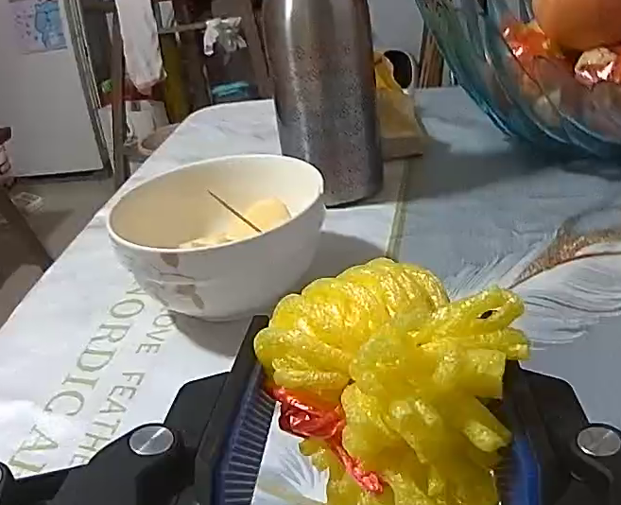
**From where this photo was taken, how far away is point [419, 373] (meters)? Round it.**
0.09 m.

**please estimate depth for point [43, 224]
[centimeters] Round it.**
204 cm.

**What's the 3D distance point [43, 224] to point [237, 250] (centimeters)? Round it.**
205 cm.

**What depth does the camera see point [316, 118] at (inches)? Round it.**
15 in.

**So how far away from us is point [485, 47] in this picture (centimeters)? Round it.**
38 cm.

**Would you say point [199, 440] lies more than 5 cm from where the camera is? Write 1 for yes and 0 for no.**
1

